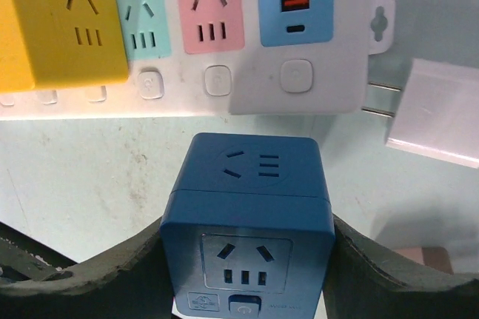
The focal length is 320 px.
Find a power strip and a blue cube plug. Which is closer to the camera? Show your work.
Power strip: pixel (293, 72), depth ≈ 15.2 cm
Blue cube plug: pixel (247, 227), depth ≈ 10.0 cm
Depths: 10.0 < 15.2
Closer: blue cube plug
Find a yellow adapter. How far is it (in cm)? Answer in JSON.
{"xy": [14, 44], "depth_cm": 12.6}
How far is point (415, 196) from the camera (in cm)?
18.2
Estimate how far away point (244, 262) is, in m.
0.11
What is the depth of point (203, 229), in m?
0.10
